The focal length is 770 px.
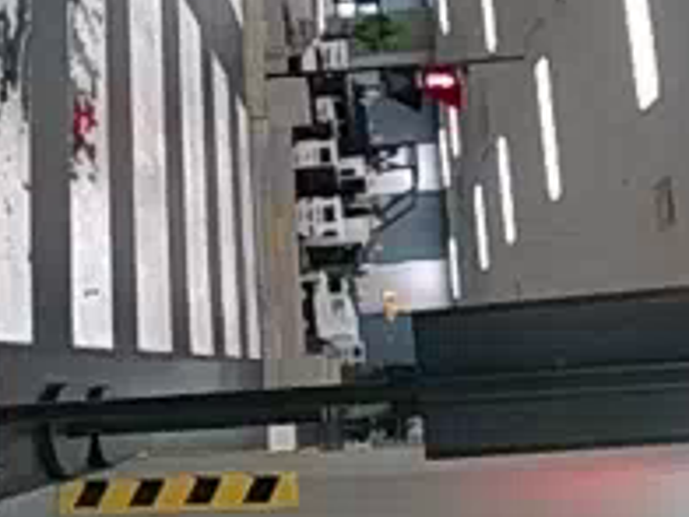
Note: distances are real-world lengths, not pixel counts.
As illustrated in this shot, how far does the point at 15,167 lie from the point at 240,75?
4619 millimetres

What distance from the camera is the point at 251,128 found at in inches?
281.49

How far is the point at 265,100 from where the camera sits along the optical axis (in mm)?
7228

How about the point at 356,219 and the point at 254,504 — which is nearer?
the point at 254,504

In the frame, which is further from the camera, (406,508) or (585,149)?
(585,149)

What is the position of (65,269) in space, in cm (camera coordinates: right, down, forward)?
(-100.0, 3.7, 263.6)

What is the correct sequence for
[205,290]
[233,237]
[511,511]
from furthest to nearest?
[233,237]
[205,290]
[511,511]

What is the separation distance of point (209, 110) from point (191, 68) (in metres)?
0.447

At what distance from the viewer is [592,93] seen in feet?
18.654

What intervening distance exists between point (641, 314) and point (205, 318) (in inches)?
131.56

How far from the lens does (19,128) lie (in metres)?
2.355

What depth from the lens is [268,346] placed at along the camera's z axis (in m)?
7.210

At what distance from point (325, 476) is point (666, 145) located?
2.987 m

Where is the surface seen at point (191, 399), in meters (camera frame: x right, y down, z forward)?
(-0.351, 0.321, 1.711)

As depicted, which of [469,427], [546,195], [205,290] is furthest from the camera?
[546,195]

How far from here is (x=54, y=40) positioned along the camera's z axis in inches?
105.79

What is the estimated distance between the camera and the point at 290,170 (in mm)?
8226

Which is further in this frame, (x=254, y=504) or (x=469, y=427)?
(x=254, y=504)

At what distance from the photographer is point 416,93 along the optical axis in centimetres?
723.1

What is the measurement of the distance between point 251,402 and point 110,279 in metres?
1.606

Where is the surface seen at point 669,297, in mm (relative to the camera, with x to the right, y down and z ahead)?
(724, 88, 1800)

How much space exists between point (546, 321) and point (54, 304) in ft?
5.335

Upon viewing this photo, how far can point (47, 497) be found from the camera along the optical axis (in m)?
2.330
